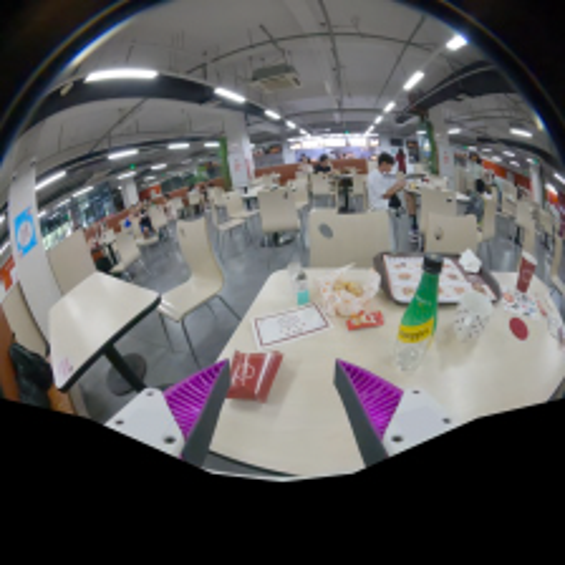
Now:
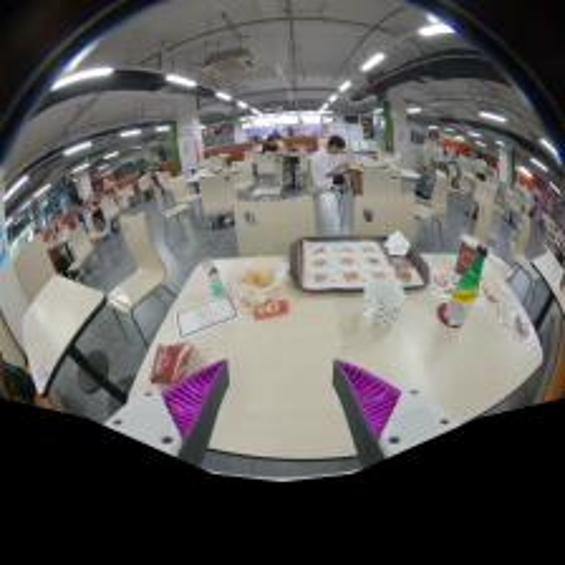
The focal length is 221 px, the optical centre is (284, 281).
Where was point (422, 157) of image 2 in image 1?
[465, 180]
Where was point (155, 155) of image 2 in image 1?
[204, 170]
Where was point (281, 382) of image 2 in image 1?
hidden
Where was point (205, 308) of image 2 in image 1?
[290, 317]
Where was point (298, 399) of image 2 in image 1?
hidden
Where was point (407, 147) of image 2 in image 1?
[452, 170]
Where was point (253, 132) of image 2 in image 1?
[302, 153]
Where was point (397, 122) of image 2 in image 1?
[440, 144]
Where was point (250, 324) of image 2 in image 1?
[345, 335]
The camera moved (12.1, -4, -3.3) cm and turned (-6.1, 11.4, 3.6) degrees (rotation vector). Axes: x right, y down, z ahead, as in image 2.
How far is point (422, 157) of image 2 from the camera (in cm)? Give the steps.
Same point in image 1: (465, 180)
Lens distortion: too large to triangulate
Depth by eye ≈ 473.9 cm
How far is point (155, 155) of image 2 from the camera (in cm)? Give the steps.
Same point in image 1: (204, 170)
Lens distortion: too large to triangulate
Depth by eye ≈ 568.1 cm
